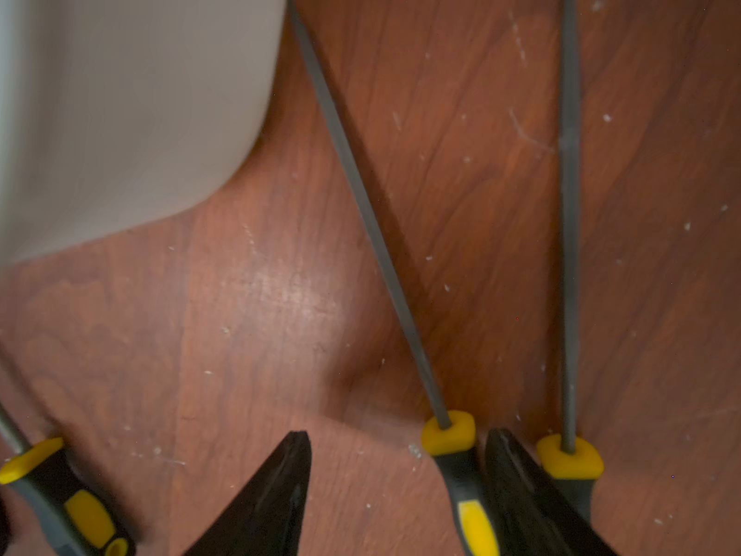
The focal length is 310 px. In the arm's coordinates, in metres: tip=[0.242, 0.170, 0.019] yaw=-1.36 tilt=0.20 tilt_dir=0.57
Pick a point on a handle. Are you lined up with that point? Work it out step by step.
Handle: pixel (83, 531)
Going straight down, the gripper lands at: (407, 426)
Offset right in the picture ≈ -0.123 m
Offset up in the picture ≈ -0.046 m
Picture right, in the arm's axes = (cos(yaw), sin(yaw)) = (cos(-1.36), sin(-1.36)) = (0.209, -0.978)
Picture up, in the arm's axes = (-sin(yaw), cos(yaw)) = (0.978, 0.209)
Move = offset right × picture right + offset up × picture up = -0.123 × (0.209, -0.978) + (-0.046) × (0.978, 0.209) = (-0.071, 0.111) m
New position = tip + move = (0.242, 0.170) + (-0.071, 0.111) = (0.171, 0.281) m
Length of the move = √((-0.071)² + 0.111²) = 0.132 m
Lined up (within 0.02 m)? 0.132 ≥ 0.02, so no
